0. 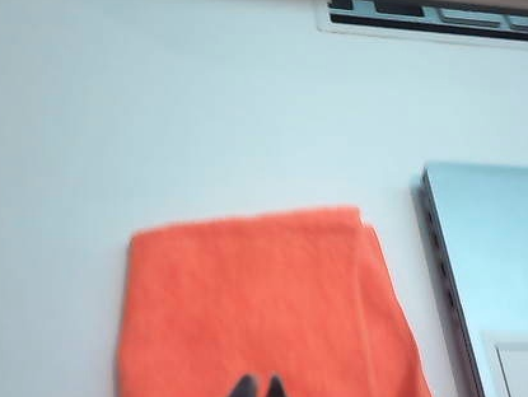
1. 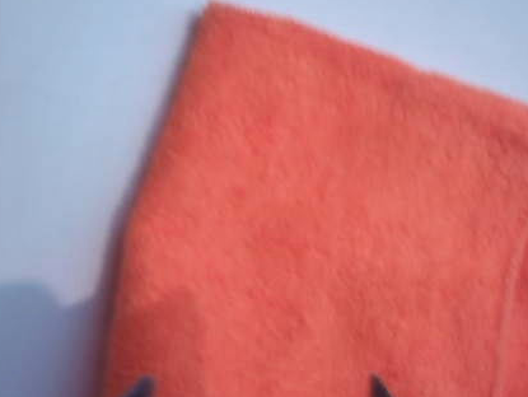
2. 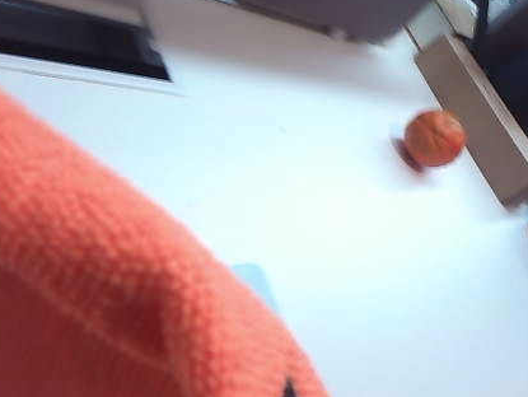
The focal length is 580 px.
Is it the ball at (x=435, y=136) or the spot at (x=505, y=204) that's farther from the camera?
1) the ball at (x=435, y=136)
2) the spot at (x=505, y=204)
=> 2
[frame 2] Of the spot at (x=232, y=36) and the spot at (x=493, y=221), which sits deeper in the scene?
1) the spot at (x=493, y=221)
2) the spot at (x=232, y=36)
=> 1
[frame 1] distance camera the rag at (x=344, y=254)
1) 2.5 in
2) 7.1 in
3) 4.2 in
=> 2
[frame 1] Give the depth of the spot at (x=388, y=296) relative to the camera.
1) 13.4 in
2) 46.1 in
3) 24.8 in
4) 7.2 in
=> 4
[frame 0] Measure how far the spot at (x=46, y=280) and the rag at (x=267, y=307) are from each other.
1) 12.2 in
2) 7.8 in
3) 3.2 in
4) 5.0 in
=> 4
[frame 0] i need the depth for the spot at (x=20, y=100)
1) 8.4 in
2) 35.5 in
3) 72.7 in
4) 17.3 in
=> 4
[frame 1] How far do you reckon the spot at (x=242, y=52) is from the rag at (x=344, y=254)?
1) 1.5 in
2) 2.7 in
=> 2
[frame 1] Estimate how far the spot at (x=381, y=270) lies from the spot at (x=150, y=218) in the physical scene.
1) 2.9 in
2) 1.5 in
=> 1
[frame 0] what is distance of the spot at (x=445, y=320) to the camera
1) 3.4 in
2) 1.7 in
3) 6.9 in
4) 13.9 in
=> 4
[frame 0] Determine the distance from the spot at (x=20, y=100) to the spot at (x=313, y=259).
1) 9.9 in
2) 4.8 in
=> 1
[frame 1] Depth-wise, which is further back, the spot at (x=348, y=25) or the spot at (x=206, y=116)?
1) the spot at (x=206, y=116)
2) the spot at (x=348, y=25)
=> 2
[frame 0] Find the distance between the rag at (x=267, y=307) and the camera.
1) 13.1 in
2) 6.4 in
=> 1
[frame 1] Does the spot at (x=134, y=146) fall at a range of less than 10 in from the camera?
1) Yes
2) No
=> 1
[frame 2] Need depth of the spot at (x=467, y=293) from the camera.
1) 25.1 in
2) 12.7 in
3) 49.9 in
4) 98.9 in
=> 1
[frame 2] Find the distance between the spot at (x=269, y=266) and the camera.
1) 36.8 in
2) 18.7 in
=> 2
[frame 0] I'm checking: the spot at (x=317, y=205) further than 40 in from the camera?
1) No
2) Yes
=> 1
